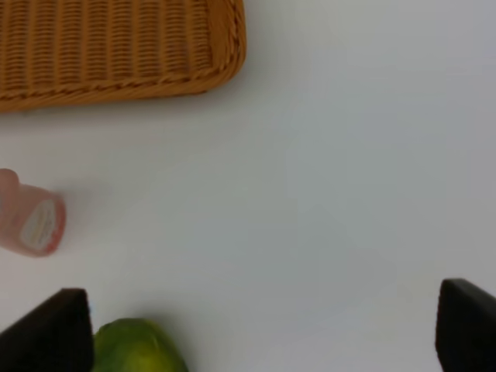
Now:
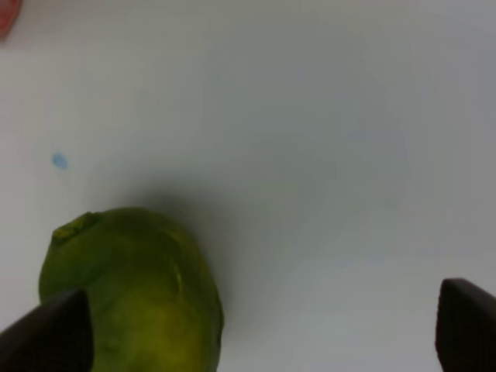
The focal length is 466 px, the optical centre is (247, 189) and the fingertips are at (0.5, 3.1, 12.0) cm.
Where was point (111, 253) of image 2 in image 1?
[119, 334]
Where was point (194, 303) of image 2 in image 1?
[166, 354]
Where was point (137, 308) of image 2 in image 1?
[135, 359]
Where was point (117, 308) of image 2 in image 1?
[125, 363]
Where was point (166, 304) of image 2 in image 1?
[149, 355]
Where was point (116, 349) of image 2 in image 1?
out of view
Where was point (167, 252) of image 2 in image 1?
[148, 330]
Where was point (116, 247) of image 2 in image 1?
[121, 331]
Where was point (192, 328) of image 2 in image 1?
[165, 368]
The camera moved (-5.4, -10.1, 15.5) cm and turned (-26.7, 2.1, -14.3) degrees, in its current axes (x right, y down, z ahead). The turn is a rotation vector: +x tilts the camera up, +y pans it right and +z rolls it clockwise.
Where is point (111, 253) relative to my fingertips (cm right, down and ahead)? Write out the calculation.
Same point in image 1: (119, 334)
Lens distortion: small
Without the rotation = (119, 334) rotated by (26.7, -2.1, 14.3) degrees = (98, 76)
Disparity in y = 76 - 253 = -177 px
Pixels from centre = 76 - 189 = -113 px
Depth = (focal length · move down - pixels from centre · move ahead) / disparity = (466 · (-10.1) - (-113) · 15.5) / (-177) = (-4706.6 - (-1751.5)) / (-177) = -2955.1 / (-177) = 16.7 cm
Right of the camera = (x - centre x) · depth / focal length = (111 - 247) · 16.7 / 466 = -4.9 cm
Down from the camera = (y - centre y) · depth / focal length = (253 - 189) · 16.7 / 466 = 2.3 cm
Offset = (right, down, depth) - fingertips = (-4.9, 2.3, 16.7) - (0.5, 3.1, 12.0) = (-5.4, -0.8, 4.7) cm
Between the fingers? no
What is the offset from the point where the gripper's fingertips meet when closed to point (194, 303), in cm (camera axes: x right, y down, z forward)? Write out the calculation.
Same point in image 1: (166, 354)
Lens distortion: small
Without the rotation = (166, 354) rotated by (26.7, -2.1, 14.3) degrees = (142, 106)
Disparity in y = 106 - 303 = -197 px
Pixels from centre = 106 - 189 = -83 px
Depth = (focal length · move down - pixels from centre · move ahead) / disparity = (466 · (-10.1) - (-83) · 15.5) / (-197) = (-4706.6 - (-1286.5)) / (-197) = -3420.1 / (-197) = 17.4 cm
Right of the camera = (x - centre x) · depth / focal length = (194 - 247) · 17.4 / 466 = -2.0 cm
Down from the camera = (y - centre y) · depth / focal length = (303 - 189) · 17.4 / 466 = 4.3 cm
Offset = (right, down, depth) - fingertips = (-2.0, 4.3, 17.4) - (0.5, 3.1, 12.0) = (-2.5, 1.2, 5.4) cm
Between the fingers? no
